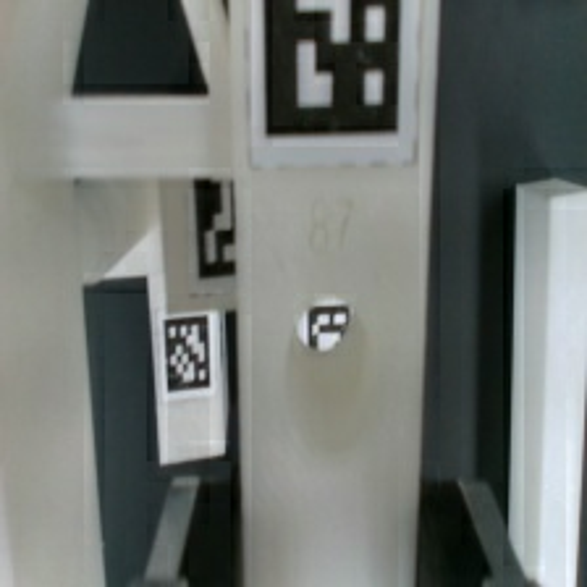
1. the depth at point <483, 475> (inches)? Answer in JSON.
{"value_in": 9.3}
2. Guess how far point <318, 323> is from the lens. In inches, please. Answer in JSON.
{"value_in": 8.5}
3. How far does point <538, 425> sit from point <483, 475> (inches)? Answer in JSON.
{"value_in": 1.5}
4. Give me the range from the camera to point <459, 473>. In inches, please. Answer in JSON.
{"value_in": 9.3}
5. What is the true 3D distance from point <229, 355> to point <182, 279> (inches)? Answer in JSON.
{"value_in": 4.2}
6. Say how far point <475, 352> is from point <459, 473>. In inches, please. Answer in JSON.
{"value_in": 1.6}
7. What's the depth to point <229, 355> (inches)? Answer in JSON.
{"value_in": 8.7}
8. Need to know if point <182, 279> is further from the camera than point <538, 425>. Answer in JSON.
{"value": false}
